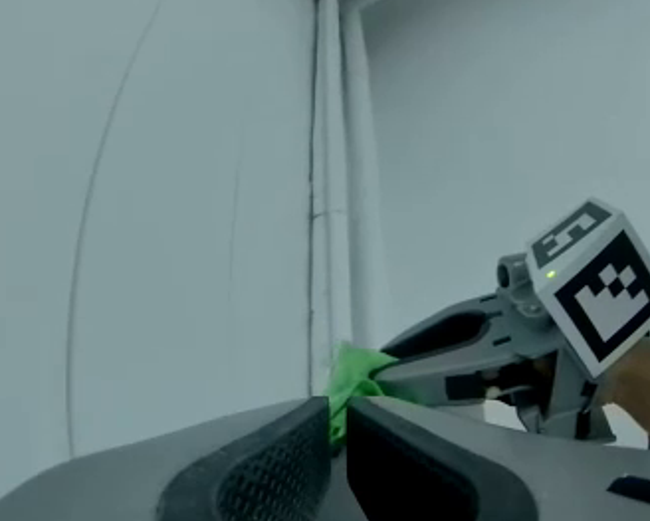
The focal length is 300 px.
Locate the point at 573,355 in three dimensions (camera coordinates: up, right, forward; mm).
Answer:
(-53, 134, 130)

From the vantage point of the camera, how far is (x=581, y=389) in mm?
134

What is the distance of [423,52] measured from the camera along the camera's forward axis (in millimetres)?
1212

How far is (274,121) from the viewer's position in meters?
0.74

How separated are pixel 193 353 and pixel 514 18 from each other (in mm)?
1680

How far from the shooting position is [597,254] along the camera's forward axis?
12.1cm

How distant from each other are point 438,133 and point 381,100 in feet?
1.20

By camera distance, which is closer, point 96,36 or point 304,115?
point 96,36

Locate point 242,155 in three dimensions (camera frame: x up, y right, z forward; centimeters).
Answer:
(23.5, -18.5, 63.9)

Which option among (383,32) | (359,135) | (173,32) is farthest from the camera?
(383,32)

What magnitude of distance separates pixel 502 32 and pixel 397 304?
1258 millimetres

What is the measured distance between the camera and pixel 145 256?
0.44 m

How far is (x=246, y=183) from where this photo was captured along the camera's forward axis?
64.0 cm

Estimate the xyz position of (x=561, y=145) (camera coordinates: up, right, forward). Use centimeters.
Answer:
(39.1, 80.7, 82.1)

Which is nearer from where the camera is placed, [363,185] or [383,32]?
[363,185]

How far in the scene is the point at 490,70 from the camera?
39.62 inches

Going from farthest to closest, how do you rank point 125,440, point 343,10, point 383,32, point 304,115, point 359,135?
point 383,32 > point 343,10 > point 359,135 > point 304,115 > point 125,440

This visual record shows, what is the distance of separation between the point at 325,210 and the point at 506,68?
99.6 centimetres

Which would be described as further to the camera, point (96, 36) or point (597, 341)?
point (96, 36)

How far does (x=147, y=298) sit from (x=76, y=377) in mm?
157

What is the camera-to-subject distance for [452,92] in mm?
1096

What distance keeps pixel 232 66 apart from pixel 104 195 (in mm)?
457

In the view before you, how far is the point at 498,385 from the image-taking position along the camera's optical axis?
164mm
